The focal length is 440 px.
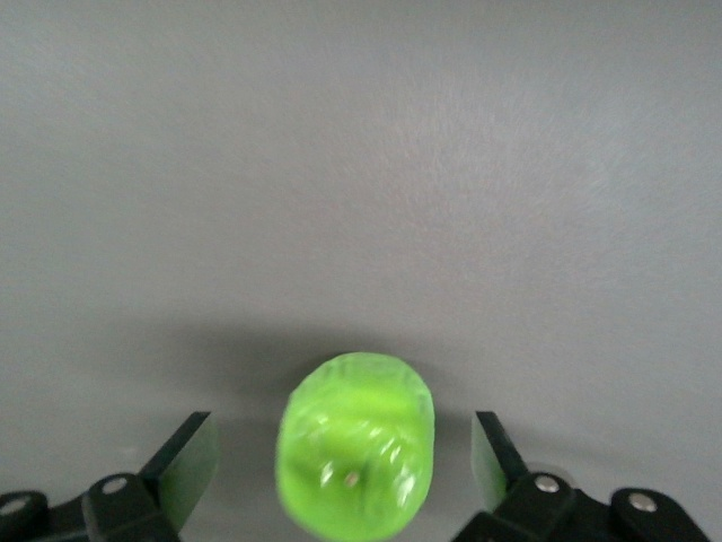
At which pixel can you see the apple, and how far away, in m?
[354,459], 0.151 m

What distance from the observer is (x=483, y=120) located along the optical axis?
21.8 cm

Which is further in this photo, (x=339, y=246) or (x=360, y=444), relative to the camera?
(x=339, y=246)

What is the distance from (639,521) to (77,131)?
0.285m

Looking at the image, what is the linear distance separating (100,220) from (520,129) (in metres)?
0.225

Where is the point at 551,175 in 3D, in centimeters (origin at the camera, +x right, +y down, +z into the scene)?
(9.3, -4.8, 21.7)

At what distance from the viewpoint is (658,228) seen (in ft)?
0.703

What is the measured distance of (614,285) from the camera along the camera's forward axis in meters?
0.217

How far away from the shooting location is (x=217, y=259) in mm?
230

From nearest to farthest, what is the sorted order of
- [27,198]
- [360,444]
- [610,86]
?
1. [360,444]
2. [610,86]
3. [27,198]

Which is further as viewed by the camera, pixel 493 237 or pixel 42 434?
pixel 42 434

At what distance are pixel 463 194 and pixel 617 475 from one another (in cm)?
16.3

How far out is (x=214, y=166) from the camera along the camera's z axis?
228mm

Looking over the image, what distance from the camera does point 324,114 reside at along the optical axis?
223mm

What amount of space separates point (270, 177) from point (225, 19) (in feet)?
0.281

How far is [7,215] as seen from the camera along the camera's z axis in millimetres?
237

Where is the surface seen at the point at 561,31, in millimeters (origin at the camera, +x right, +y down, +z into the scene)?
(98, -120, 214)

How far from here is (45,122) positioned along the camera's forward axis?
233mm
